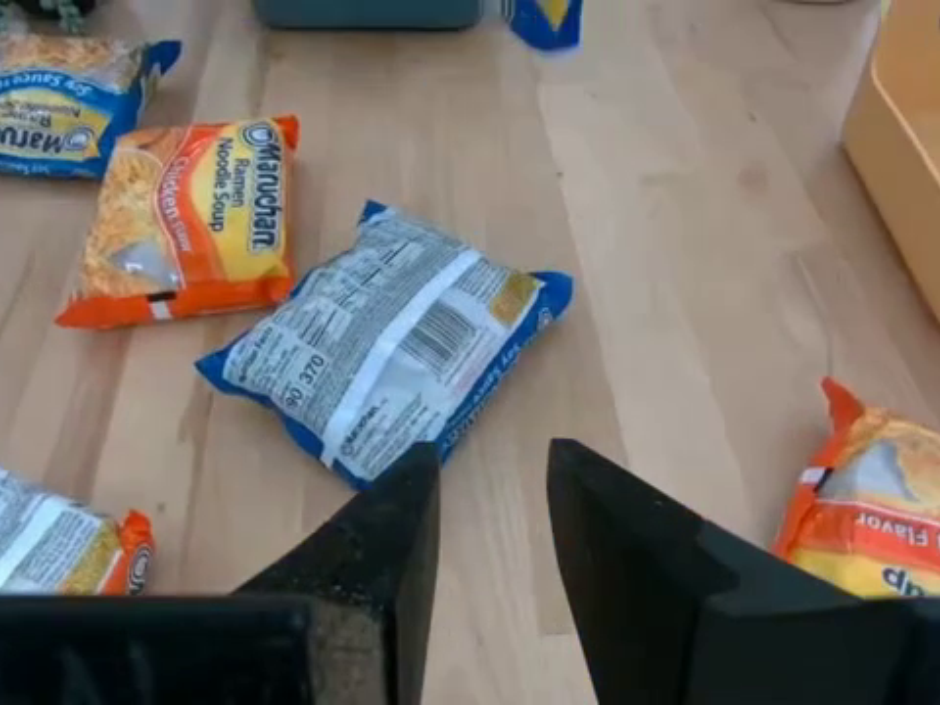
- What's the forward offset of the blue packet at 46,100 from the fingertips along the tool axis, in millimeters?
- 324 mm
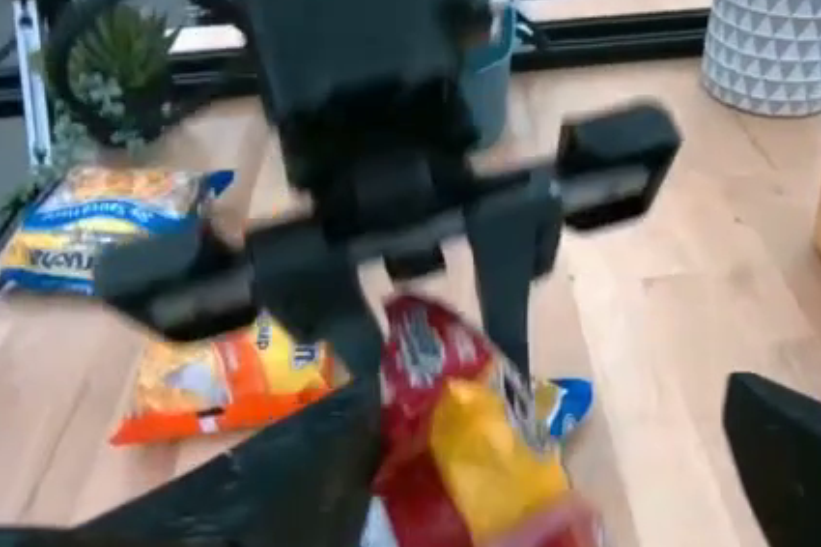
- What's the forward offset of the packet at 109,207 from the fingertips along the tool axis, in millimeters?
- 338 mm
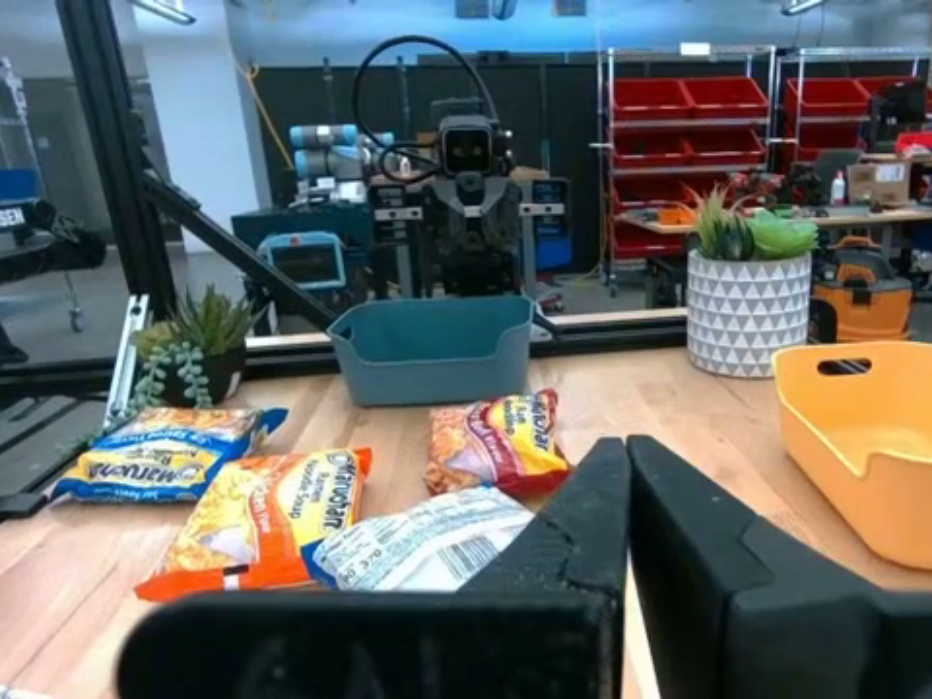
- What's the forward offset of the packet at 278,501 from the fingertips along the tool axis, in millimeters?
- 245 mm
